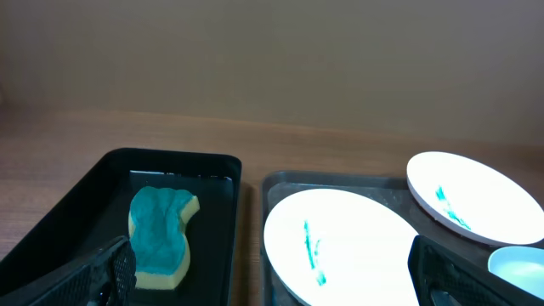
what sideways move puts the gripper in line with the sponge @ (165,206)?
Left: 0.119 metres
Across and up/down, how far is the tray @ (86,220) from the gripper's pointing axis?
Left: 0.216 metres; down: 0.137 metres
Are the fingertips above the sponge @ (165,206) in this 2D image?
No
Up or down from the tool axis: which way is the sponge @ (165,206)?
Down
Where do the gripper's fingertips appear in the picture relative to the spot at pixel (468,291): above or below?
Above
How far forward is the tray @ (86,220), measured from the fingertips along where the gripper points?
0.180 metres
